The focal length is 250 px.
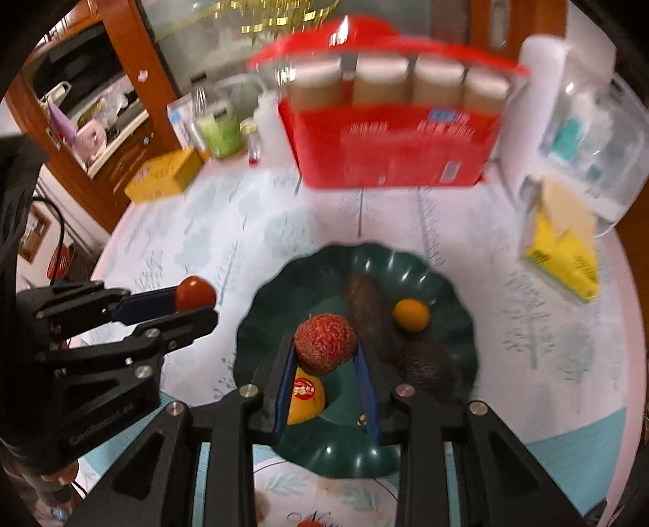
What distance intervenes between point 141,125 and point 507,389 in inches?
70.45

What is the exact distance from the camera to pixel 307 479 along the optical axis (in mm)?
187

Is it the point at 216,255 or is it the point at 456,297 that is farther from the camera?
the point at 216,255

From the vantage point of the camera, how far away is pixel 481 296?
0.249 m

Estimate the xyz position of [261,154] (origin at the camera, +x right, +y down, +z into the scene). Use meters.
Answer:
(-0.120, -0.234, 0.413)

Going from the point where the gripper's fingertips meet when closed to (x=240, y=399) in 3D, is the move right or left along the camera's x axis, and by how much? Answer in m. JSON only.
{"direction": "left", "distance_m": 0.029}

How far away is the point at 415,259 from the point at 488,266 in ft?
0.360

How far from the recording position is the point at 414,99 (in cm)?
20.6

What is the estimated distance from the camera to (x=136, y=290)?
0.322m

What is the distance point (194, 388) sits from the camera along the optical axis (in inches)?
9.56

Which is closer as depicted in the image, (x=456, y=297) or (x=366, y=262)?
(x=456, y=297)

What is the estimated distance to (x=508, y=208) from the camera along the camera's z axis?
11.79 inches

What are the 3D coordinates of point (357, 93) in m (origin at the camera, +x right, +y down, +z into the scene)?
(0.035, -0.197, 0.208)

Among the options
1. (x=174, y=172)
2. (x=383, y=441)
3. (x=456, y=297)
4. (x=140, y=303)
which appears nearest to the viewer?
(x=383, y=441)

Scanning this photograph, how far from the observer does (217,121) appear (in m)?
0.344

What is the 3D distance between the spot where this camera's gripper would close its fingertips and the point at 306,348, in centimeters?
2.6

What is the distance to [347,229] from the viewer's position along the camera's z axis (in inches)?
12.39

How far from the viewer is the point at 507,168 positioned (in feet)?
0.956

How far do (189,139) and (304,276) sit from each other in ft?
1.408

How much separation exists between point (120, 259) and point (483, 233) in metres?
0.624

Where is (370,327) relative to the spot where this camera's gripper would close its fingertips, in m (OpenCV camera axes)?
(0.036, 0.003, 0.071)

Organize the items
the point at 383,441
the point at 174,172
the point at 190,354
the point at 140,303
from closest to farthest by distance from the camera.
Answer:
the point at 383,441
the point at 140,303
the point at 190,354
the point at 174,172

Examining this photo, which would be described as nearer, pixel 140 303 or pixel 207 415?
pixel 207 415

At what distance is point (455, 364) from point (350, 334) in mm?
122

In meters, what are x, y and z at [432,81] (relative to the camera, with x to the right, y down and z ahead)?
(0.112, -0.206, 0.179)

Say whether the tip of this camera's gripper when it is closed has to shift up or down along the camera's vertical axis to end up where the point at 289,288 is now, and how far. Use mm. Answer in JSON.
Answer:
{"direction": "up", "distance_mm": 26}

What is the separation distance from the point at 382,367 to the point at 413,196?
0.301 metres
